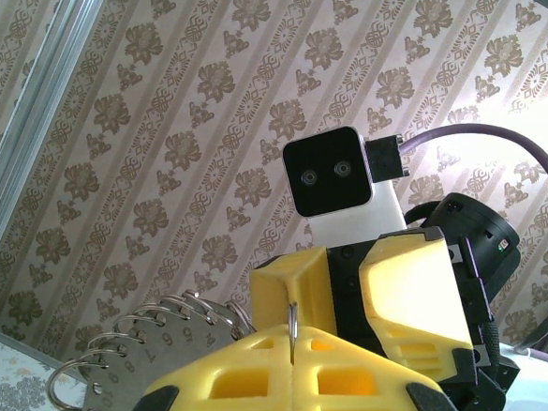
Along the camera's viewing axis, point column 540, row 230 is 644 millimetres out.
Point column 322, row 256 has a depth from the camera of 160 millimetres.
The distance of point column 540, row 230 from point column 202, row 138 is about 635 millimetres.
As the crow flies, point column 322, row 256 to point column 438, row 192 is 560 millimetres.
